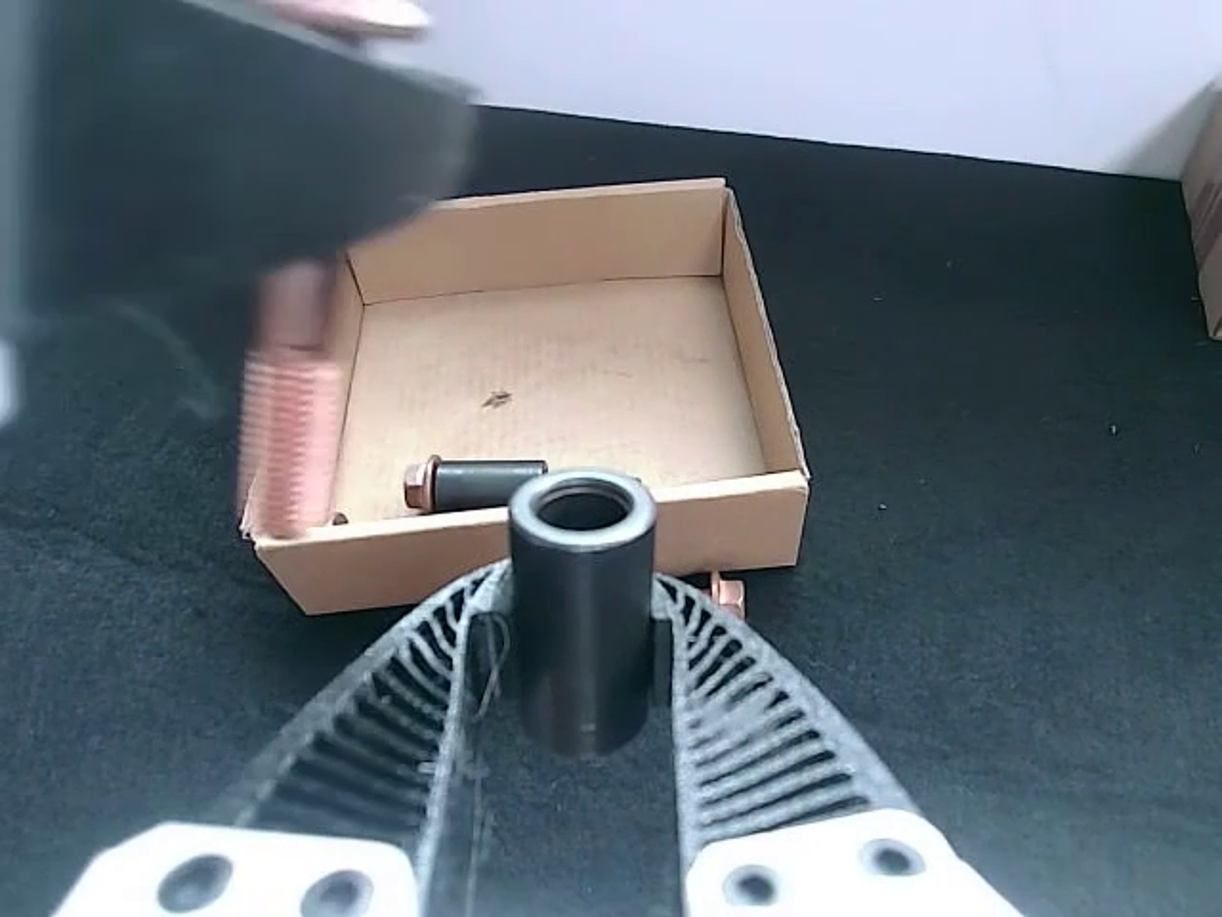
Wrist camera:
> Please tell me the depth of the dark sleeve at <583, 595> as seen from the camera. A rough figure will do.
11 cm
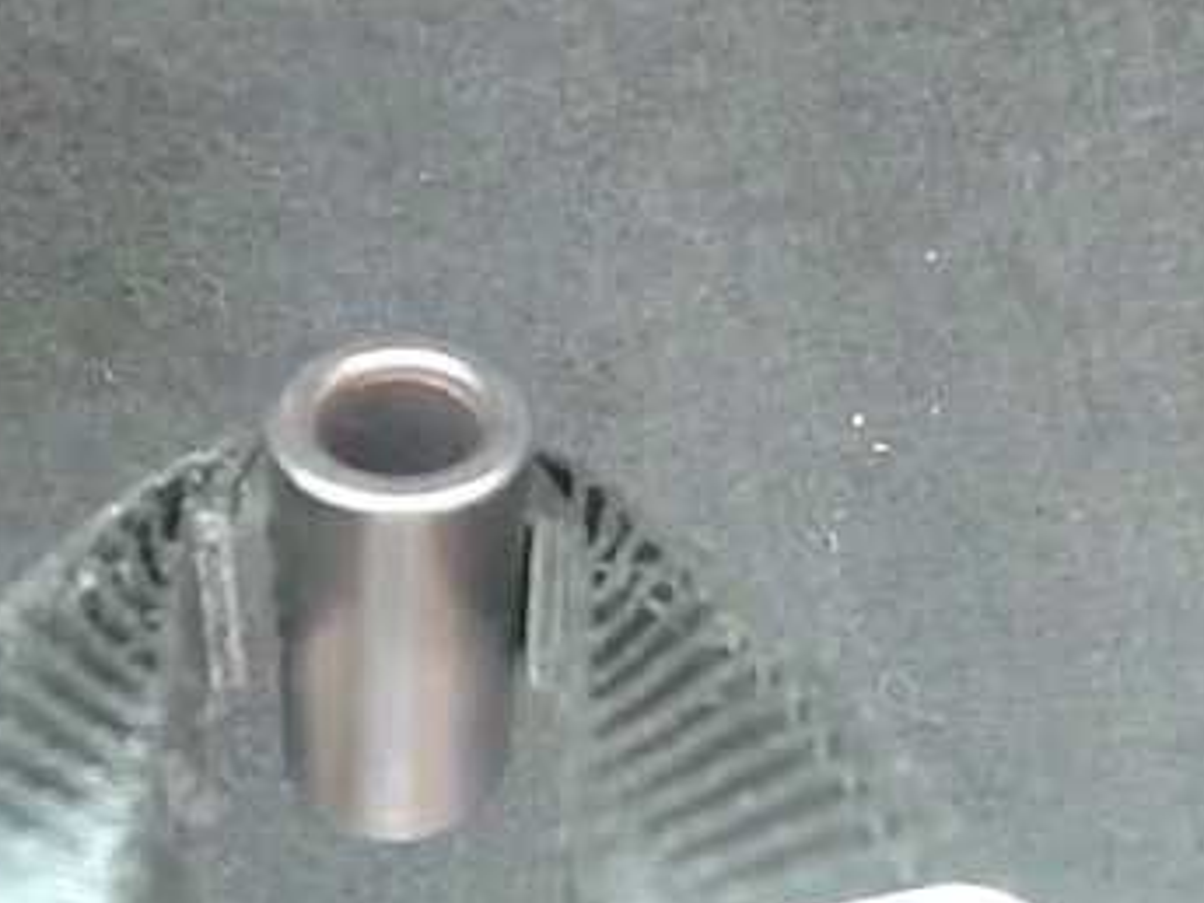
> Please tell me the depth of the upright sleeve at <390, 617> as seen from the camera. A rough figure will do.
12 cm
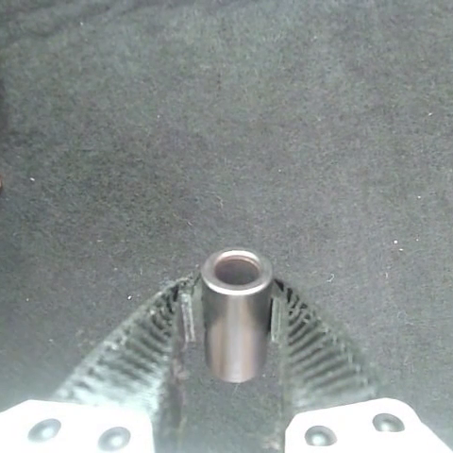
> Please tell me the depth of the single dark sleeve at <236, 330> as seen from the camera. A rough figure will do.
12 cm
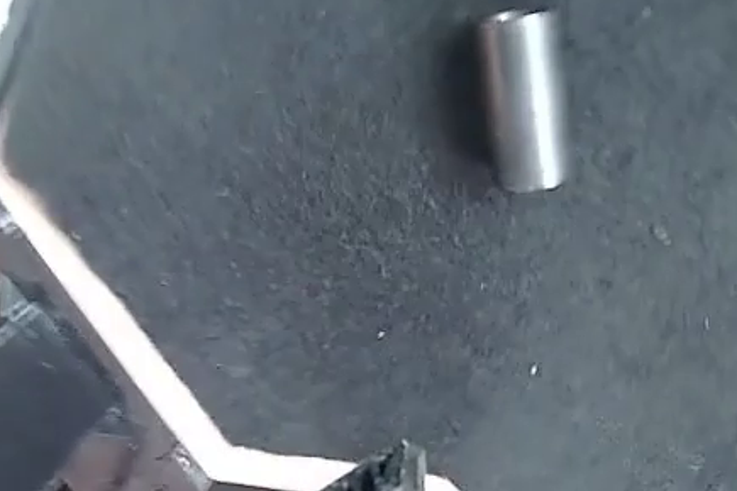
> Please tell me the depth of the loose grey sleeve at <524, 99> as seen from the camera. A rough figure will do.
17 cm
